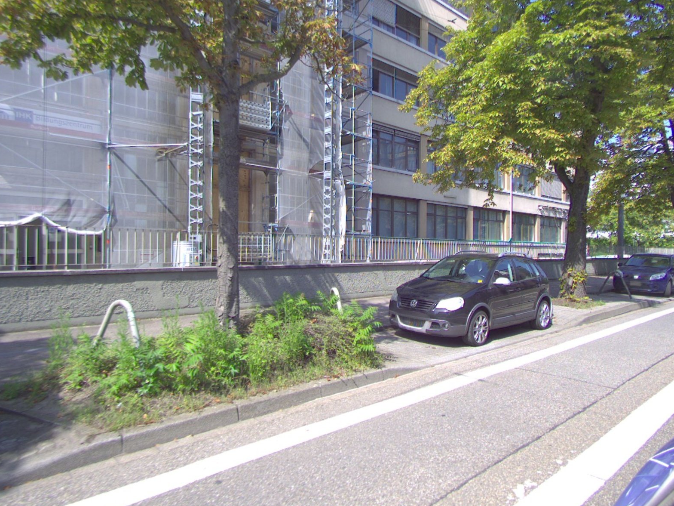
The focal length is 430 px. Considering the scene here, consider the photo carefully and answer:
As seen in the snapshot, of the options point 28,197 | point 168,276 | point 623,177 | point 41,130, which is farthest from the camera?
point 623,177

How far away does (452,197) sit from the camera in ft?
101

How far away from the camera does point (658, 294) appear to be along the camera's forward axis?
15.5 m

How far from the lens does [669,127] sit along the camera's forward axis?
21.7 metres

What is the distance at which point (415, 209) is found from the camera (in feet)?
93.0

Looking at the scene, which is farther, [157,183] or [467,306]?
[157,183]

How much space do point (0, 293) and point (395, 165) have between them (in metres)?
22.9

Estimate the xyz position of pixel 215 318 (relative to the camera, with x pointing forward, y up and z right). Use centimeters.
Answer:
(826, -122, -238)

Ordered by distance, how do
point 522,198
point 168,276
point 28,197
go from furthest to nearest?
1. point 522,198
2. point 28,197
3. point 168,276

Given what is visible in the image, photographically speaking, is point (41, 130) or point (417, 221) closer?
point (41, 130)

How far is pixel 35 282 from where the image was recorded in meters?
6.89

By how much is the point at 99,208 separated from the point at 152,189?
4.98 feet

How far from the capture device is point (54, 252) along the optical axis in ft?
39.1

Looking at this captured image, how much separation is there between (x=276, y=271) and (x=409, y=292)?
12.2ft

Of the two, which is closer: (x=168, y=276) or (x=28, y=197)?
(x=168, y=276)

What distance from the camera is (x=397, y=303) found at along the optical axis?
7544 mm

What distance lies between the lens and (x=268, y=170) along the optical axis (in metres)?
16.3

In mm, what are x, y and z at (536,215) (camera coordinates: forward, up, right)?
(40247, 3385, 18431)

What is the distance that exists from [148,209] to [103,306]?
541 centimetres

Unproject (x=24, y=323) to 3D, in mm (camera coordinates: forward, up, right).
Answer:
(6765, -1102, -5089)

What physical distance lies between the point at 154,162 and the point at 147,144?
21.7 inches

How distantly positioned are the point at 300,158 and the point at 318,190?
173 cm

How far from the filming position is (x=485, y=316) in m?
7.33
